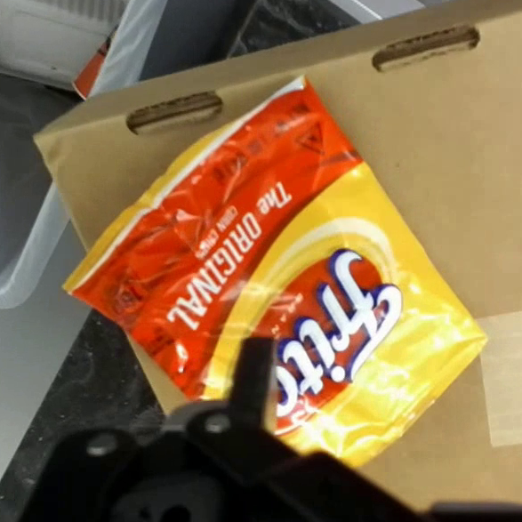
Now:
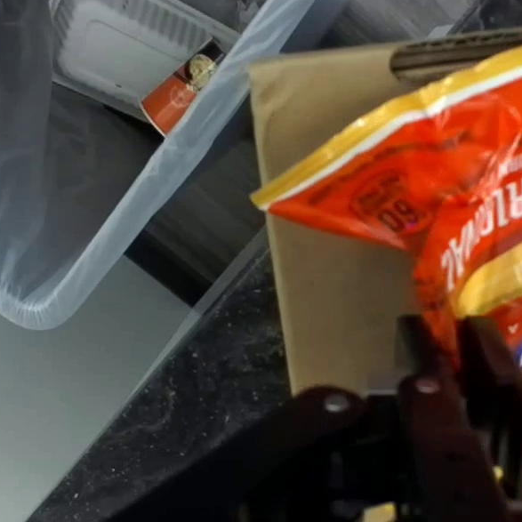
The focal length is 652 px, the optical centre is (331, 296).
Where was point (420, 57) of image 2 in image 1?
[148, 115]
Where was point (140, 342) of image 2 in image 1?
hidden
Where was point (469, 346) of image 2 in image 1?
moved
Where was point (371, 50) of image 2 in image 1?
[111, 116]
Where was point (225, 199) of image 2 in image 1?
hidden
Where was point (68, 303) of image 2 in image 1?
[26, 285]
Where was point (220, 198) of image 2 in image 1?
hidden
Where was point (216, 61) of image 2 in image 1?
hidden
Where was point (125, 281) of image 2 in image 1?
hidden
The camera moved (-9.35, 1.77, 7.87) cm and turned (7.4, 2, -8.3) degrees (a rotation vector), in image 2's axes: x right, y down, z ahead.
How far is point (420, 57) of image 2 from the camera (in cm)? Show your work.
In image 1: (148, 115)
Lens distortion: small
Without the rotation = (148, 115) rotated by (-7.4, -2, 8.3) degrees = (151, 176)
Shift in x = 151 - 420 = -269 px
Pixels from centre = 151 - 331 = -180 px
Depth = (focal length · move right - pixels from centre · move ahead) / shift = (652 · (-9.35) - (-180) · 7.87) / (-269) = (-6096.2 - (-1416.6)) / (-269) = -4679.6 / (-269) = 17.4 cm
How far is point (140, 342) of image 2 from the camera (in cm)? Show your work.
In image 1: hidden, so can't triangulate
Depth ≈ 96.5 cm
